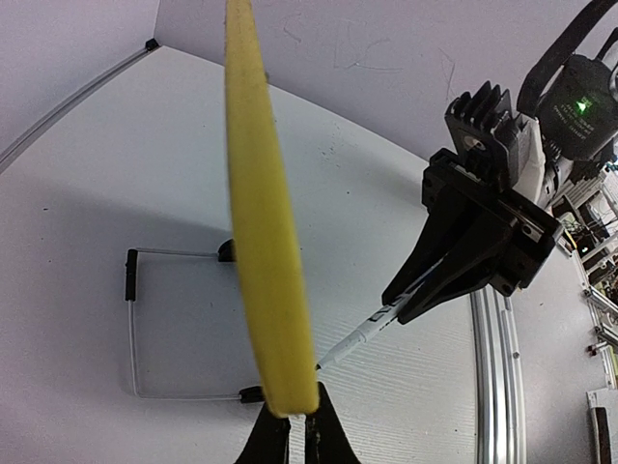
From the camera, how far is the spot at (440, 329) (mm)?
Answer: around 415 millimetres
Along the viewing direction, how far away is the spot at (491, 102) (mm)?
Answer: around 116 millimetres
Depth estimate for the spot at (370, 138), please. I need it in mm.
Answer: around 643 millimetres
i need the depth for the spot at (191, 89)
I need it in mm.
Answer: around 530 millimetres
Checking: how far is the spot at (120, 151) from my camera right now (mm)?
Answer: around 394 millimetres
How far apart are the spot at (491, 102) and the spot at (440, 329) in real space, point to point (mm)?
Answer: around 375 millimetres
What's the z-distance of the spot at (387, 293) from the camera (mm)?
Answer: around 185 millimetres
